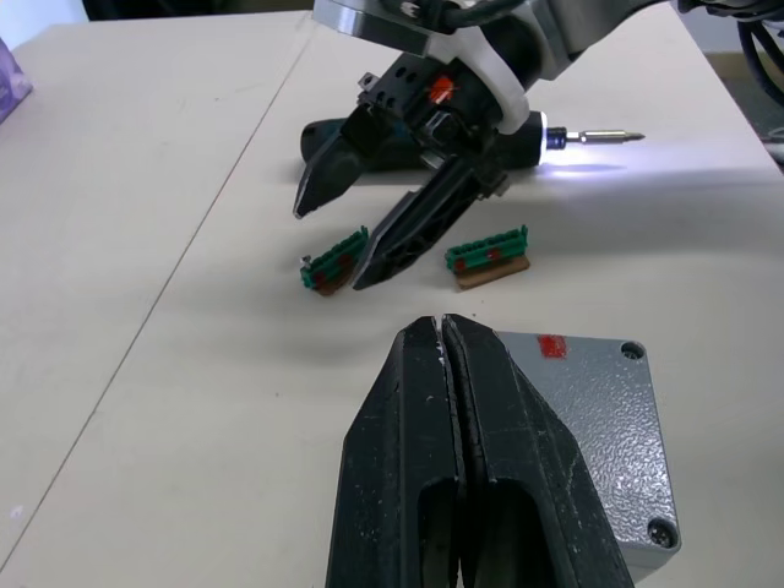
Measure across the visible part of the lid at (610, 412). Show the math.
True span ≈ 7.0 cm
Opposite edges: (568, 336), (679, 534)
Span in pixels = √((679 - 568)² + (534 - 336)²) = 227 px
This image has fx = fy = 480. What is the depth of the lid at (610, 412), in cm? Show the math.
Depth = focal length · true span / span in pixels = 480 · 7.0 / 227 = 14.8 cm
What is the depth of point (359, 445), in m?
0.06
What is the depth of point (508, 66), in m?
0.21
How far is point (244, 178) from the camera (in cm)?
38.1
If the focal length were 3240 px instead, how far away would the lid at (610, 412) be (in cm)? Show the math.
Depth = focal length · true span / span in pixels = 3240 · 7.0 / 227 = 99.9 cm
